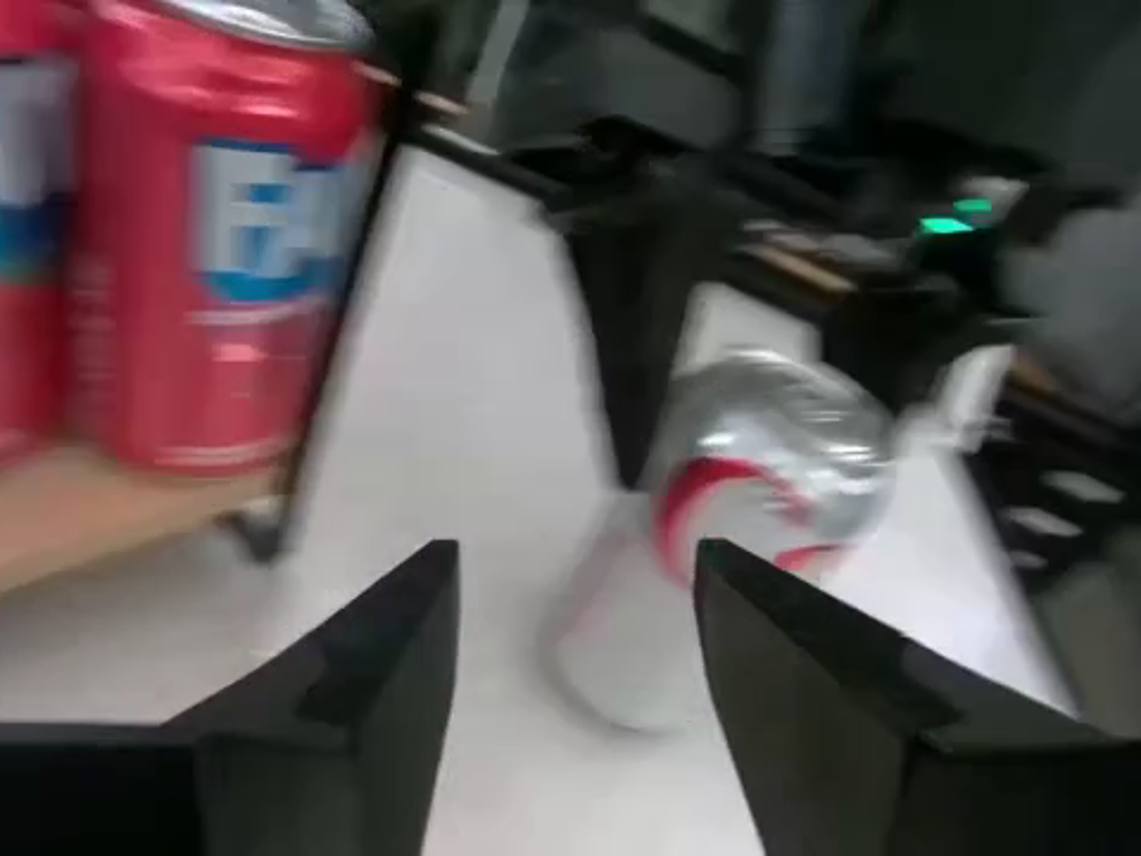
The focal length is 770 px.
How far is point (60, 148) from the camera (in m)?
0.159
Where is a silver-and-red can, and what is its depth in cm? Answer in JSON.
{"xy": [768, 474], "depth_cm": 19.9}
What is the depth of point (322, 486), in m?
0.303
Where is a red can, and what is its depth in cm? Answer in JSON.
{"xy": [229, 91], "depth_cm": 15.3}
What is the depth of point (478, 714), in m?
0.249
